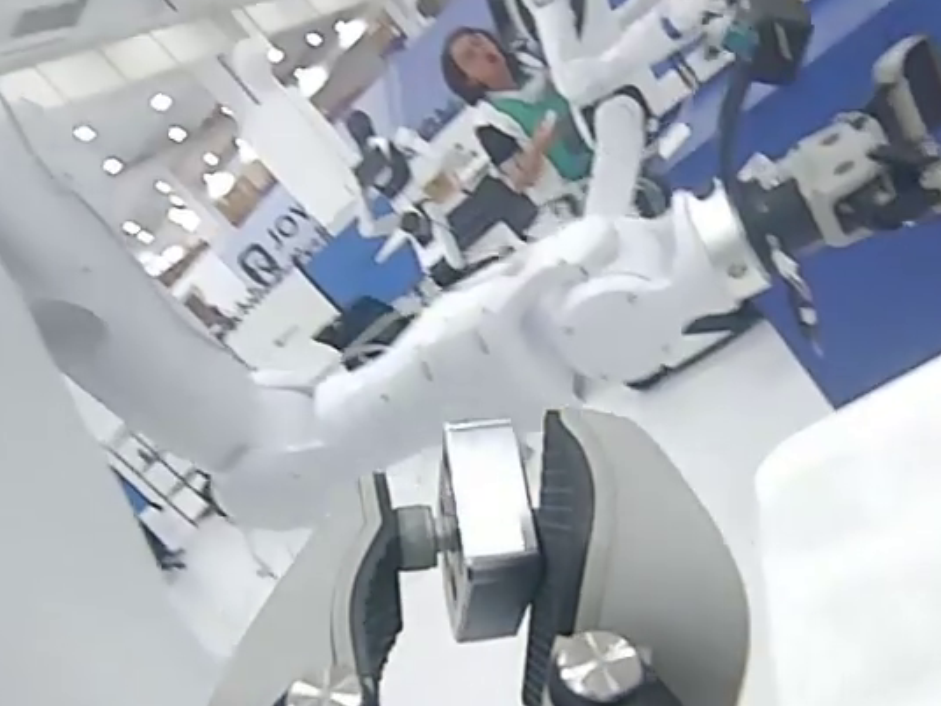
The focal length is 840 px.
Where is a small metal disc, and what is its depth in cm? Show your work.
Location: (487, 536)
Opposite edges: (471, 424), (502, 636)
Size in pixels = sqrt((502 - 471)**2 + (636 - 424)**2) = 214 px
True size ~ 3.3 cm
Distance = focal length * true size / size in pixels = 840 * 3.3 / 214 = 13.0 cm
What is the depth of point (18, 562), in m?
0.32
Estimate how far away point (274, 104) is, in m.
5.52
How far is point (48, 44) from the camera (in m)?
5.23
